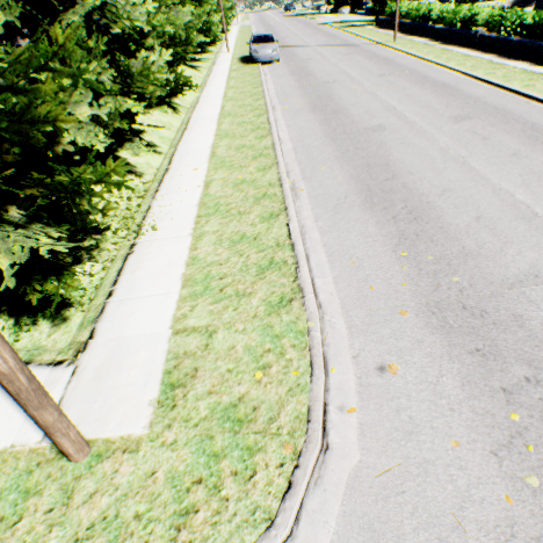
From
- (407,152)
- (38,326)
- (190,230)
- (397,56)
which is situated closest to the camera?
(38,326)

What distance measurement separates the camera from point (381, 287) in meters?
5.65

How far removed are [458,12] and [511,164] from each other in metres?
21.2

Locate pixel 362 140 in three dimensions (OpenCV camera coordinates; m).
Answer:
(2.71, -3.87, 10.90)

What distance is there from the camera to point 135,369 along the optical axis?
15.8ft

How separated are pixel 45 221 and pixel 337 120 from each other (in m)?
10.5

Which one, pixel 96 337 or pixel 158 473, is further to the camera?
pixel 96 337

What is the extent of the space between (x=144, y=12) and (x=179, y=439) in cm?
954

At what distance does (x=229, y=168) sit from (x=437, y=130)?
6.33m

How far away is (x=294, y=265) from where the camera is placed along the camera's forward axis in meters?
6.19

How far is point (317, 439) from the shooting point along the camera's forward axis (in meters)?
3.76

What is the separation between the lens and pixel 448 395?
4.05 metres

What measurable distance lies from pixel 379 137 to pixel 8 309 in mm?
10005

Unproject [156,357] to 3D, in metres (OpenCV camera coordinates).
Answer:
(-1.51, 1.13, 4.93)

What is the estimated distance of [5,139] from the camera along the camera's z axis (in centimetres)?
452

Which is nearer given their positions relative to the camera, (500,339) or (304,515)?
(304,515)

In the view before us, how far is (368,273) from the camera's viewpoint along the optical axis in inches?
235

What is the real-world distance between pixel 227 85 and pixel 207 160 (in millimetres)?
11134

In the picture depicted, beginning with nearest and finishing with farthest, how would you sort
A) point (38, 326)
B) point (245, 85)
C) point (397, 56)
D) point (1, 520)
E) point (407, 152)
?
1. point (1, 520)
2. point (38, 326)
3. point (407, 152)
4. point (245, 85)
5. point (397, 56)

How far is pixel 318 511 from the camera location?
3.32 meters

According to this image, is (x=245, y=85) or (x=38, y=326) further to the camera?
(x=245, y=85)

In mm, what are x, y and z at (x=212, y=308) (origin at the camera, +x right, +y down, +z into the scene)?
(-865, 544, 5571)

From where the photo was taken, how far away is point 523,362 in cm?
426
